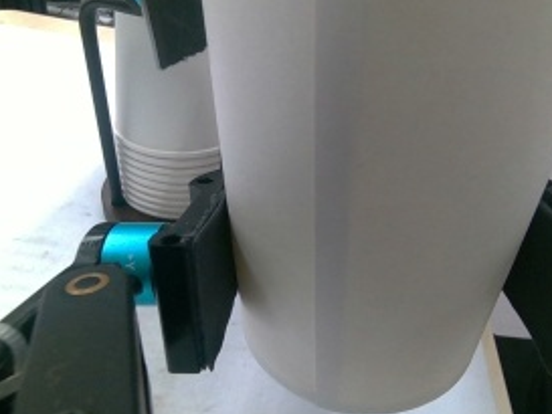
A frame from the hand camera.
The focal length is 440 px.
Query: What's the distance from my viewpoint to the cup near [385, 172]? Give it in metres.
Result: 0.060
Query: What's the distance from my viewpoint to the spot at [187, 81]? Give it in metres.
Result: 0.208
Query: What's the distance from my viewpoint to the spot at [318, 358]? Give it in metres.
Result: 0.084
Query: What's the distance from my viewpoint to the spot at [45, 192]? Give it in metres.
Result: 0.288
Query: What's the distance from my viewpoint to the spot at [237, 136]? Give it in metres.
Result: 0.071
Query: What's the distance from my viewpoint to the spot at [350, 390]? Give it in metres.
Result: 0.085
